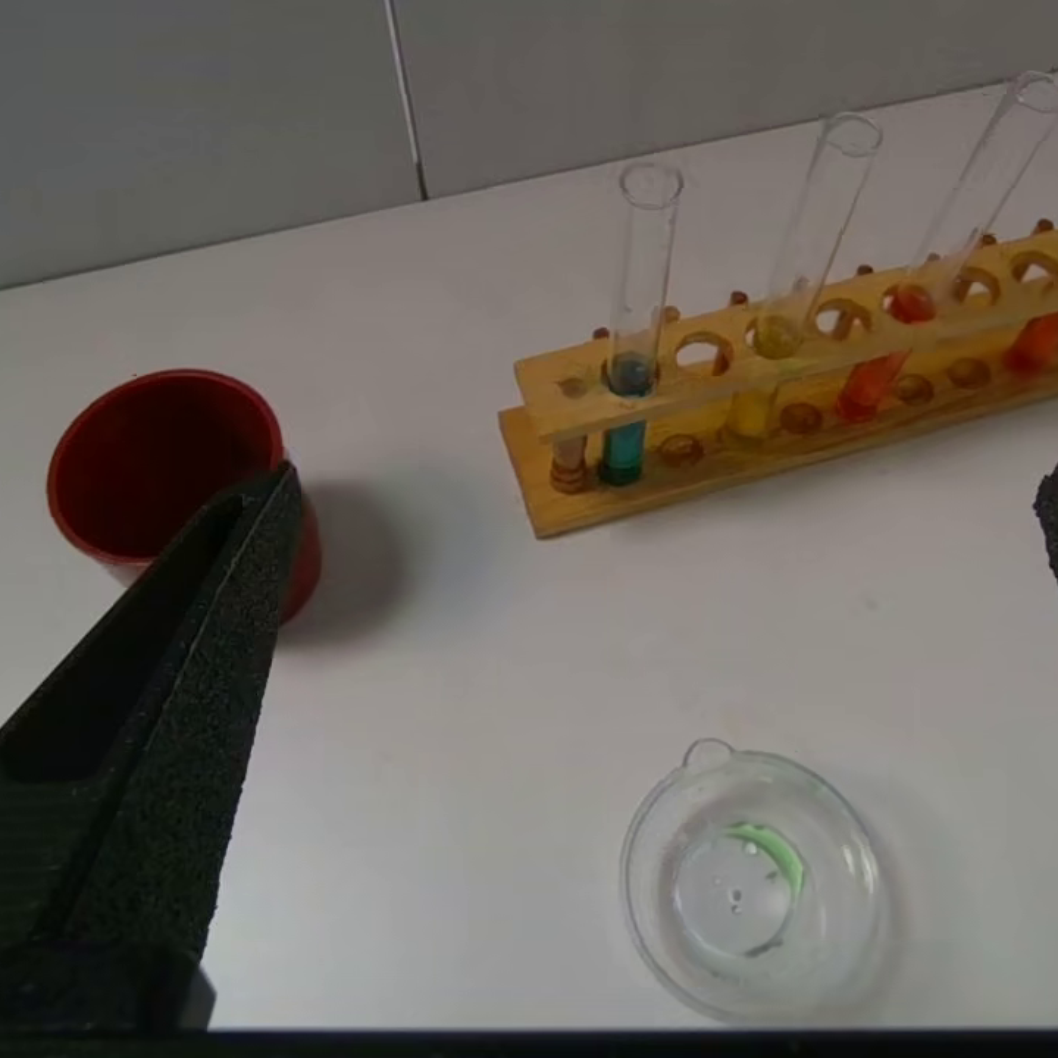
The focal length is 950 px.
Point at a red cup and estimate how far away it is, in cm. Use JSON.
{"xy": [172, 438], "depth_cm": 37.8}
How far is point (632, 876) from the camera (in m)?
0.36
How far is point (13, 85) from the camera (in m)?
0.40
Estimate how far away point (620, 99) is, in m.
0.50
